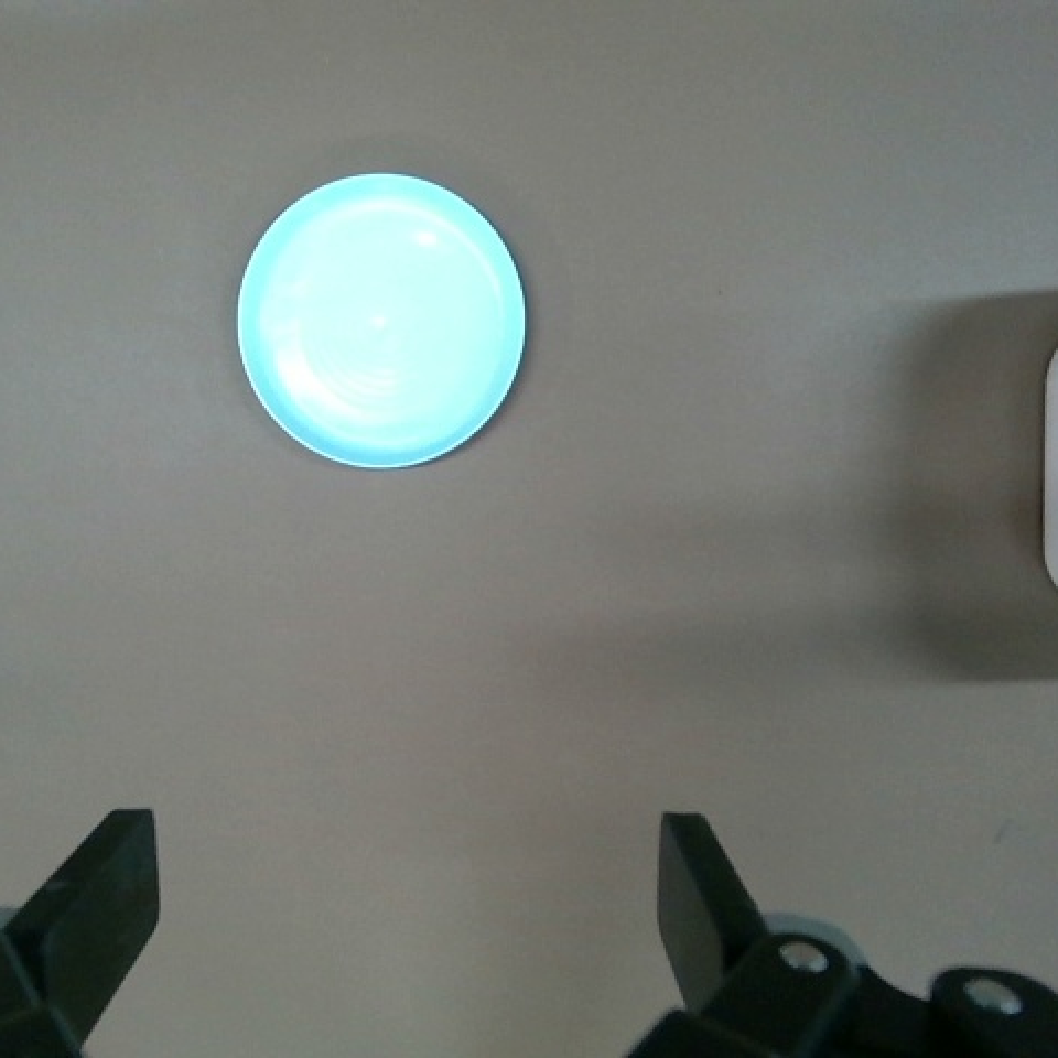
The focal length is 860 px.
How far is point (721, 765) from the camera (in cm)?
59.3
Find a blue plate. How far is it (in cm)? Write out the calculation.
Location: (382, 314)
Endpoints: (381, 175), (381, 468)
Size in pixels = 468 - 175 = 293 px
Actual size ≈ 18.7 cm
Distance from the camera = focal length × actual size / size in pixels = 860 × 18.7 / 293 = 54.9 cm
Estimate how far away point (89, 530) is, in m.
0.589
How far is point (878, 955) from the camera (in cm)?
60.5
